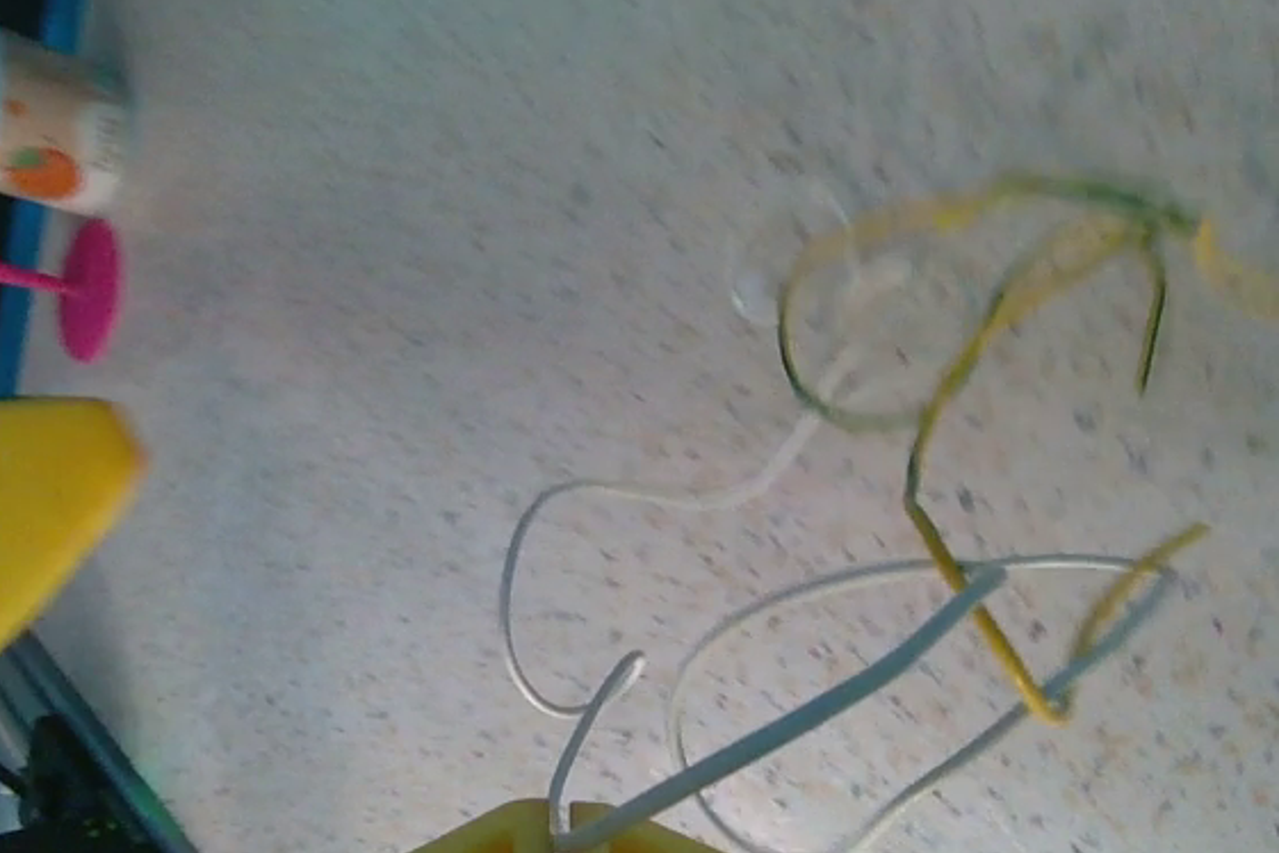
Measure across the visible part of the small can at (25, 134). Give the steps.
Physical span ≈ 6.9 cm
Opposite edges: (9, 195), (48, 50)
Span in the image = √((48 − 9)² + (195 − 50)²) = 150 px
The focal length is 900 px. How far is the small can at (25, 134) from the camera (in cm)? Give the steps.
Distance from the camera = focal length × physical span / span in the image = 900 × 6.9 / 150 = 41.4 cm
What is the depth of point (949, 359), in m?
0.188
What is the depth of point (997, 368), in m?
0.181
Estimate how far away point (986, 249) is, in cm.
18.3
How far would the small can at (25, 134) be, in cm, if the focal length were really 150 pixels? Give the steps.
Distance from the camera = focal length × physical span / span in the image = 150 × 6.9 / 150 = 6.9 cm
